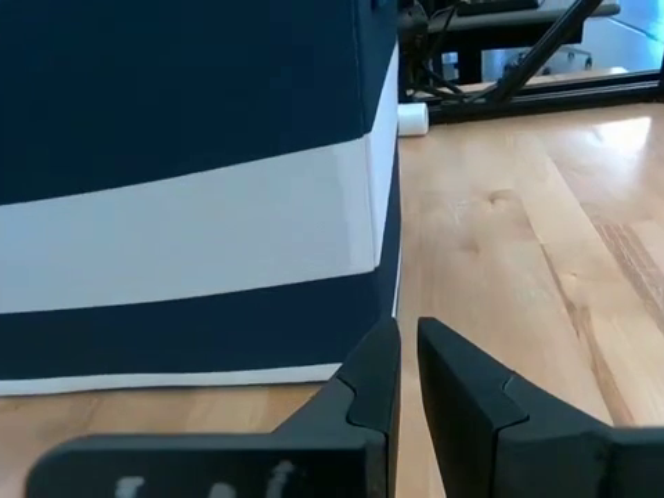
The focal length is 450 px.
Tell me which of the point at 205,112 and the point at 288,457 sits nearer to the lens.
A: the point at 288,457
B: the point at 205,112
A: the point at 288,457
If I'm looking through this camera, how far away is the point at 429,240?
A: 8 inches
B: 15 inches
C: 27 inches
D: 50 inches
B: 15 inches
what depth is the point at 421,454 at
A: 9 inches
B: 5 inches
A: 9 inches
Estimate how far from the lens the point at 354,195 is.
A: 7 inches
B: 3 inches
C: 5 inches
A: 7 inches
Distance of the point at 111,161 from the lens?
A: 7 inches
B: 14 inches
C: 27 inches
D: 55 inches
A: 7 inches
